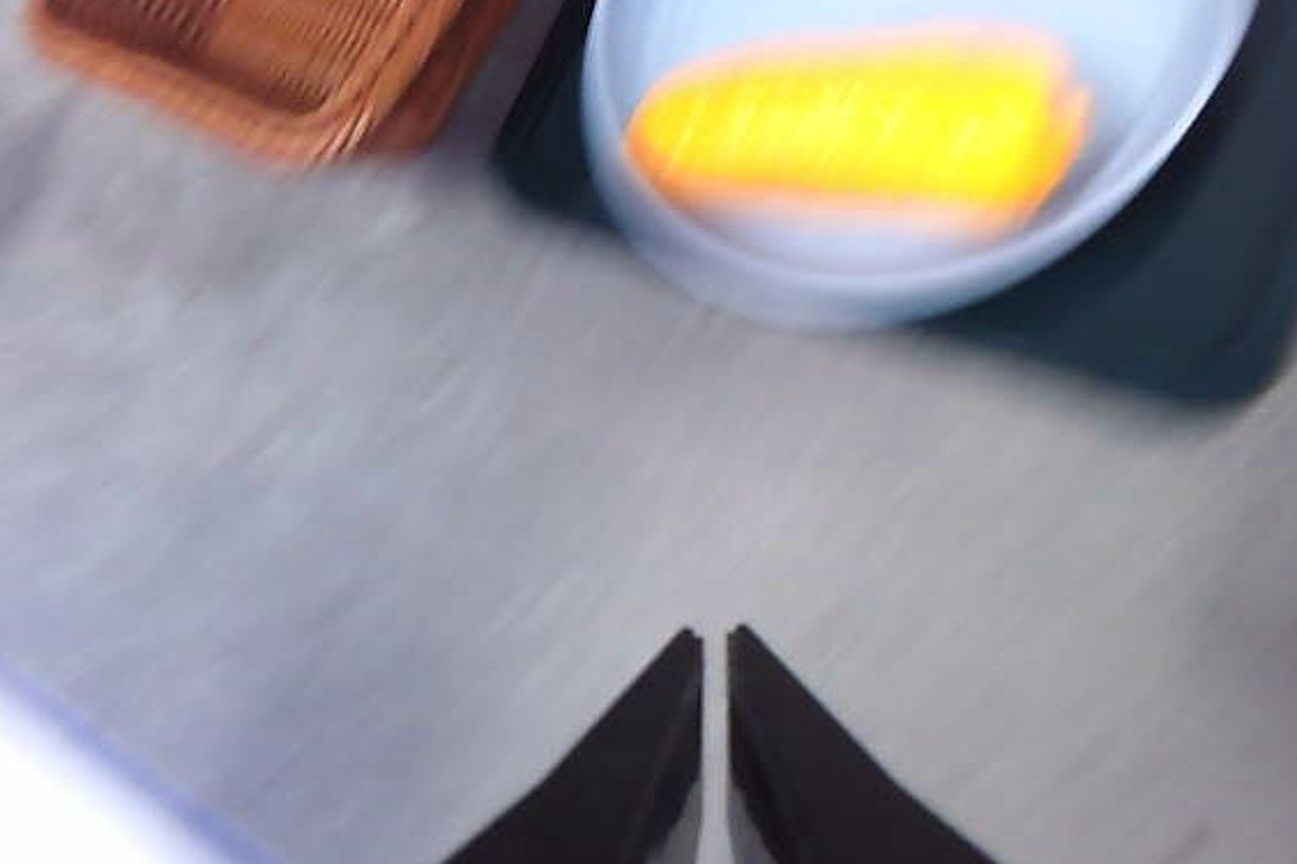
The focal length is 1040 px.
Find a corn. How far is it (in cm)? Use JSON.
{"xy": [954, 130], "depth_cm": 27.6}
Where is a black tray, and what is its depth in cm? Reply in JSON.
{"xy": [1180, 302], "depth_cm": 28.7}
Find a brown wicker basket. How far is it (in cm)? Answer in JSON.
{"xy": [309, 8], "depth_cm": 43.1}
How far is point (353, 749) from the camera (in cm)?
33.4
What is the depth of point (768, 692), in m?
0.101
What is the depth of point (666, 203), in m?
0.330
